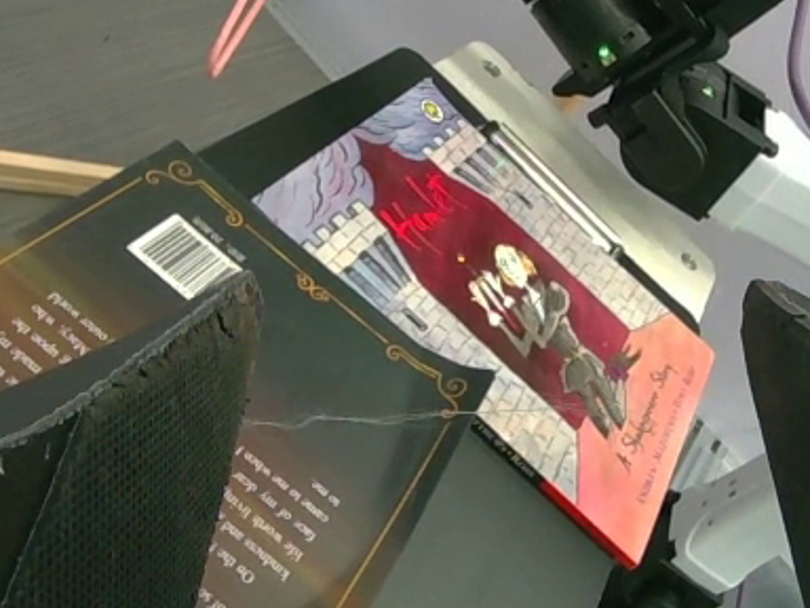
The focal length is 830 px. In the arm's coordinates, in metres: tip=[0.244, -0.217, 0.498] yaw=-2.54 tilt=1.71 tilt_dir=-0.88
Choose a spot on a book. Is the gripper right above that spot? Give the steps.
Book: at (420, 210)
Spot straight below the gripper: (251, 548)
Gap right in the picture ≈ 0.039 m
Gap up in the picture ≈ 0.158 m
Picture right, in the arm's axes = (cos(yaw), sin(yaw)) = (cos(-2.54), sin(-2.54)) = (-0.824, -0.566)
Picture up, in the arm's axes = (-sin(yaw), cos(yaw)) = (0.566, -0.824)
Move = gap right × picture right + gap up × picture up = 0.039 × (-0.824, -0.566) + 0.158 × (0.566, -0.824) = (0.057, -0.152) m
Target = tip + move = (0.244, -0.217) + (0.057, -0.152) = (0.301, -0.369) m
Length of the move = √(0.057² + (-0.152)²) = 0.162 m
Lined up (within 0.02 m)? 0.162 ≥ 0.02, so no
